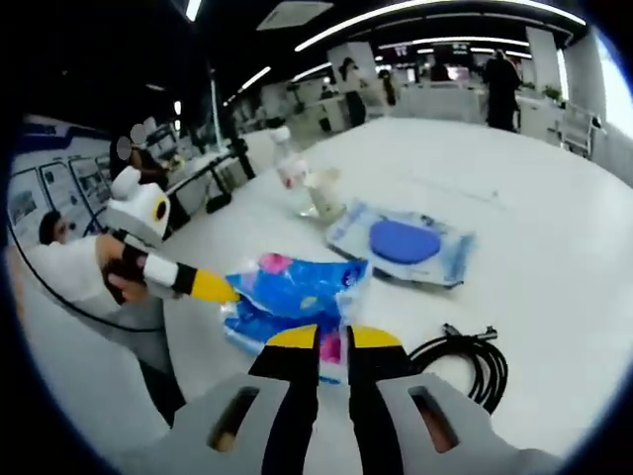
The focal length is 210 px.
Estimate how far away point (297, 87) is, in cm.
399.7
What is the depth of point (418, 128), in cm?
72.0
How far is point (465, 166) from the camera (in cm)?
40.4
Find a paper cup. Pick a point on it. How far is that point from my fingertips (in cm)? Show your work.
Where the fingertips would meet: at (344, 317), depth ~ 12.8 cm
Paper cup: at (321, 182), depth ~ 33.0 cm
Forward = object depth - fingertip depth = 33.0 - 12.8 = 20.2 cm
Right of the fingertips ~ -1.9 cm
Down from the fingertips ~ -13.5 cm
Distance = sqrt(forward**2 + right**2 + down**2) = sqrt(20.2**2 + (-1.9)**2 + (-13.5)**2) = 24.4 cm
